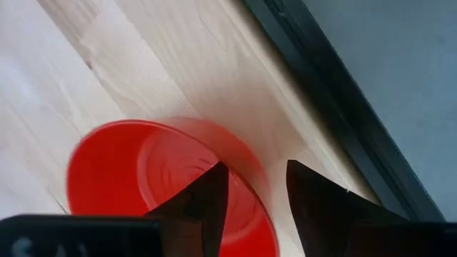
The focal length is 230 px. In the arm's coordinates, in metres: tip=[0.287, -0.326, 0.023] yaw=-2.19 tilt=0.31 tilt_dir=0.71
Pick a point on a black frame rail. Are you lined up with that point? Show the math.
Black frame rail: at (335, 115)
Spot straight below the gripper: (262, 150)
Gap right in the image ≈ 0.037 m
Gap up in the image ≈ 0.024 m
Image right, in the arm's axes = (cos(yaw), sin(yaw)) = (cos(-2.19), sin(-2.19)) = (-0.580, -0.814)
Image up, in the arm's axes = (-sin(yaw), cos(yaw)) = (0.814, -0.580)
Move = gap right · image right + gap up · image up = 0.037 · (-0.580, -0.814) + 0.024 · (0.814, -0.580) = (-0.002, -0.044) m
Target = tip + move = (0.287, -0.326) + (-0.002, -0.044) = (0.285, -0.370) m
Distance to move = √((-0.002)² + (-0.044)²) = 0.044 m
Lined up (within 0.02 m)? 0.044 ≥ 0.02, so no
